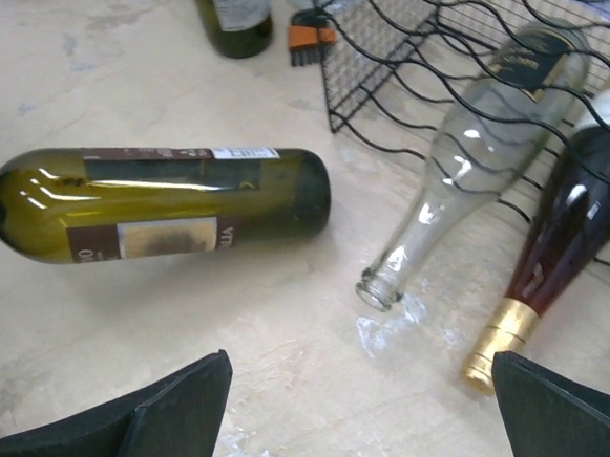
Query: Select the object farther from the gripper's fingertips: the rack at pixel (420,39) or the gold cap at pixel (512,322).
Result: The rack
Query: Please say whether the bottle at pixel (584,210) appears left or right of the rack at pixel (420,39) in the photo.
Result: Right
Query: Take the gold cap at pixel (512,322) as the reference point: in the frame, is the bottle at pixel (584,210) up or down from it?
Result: Up
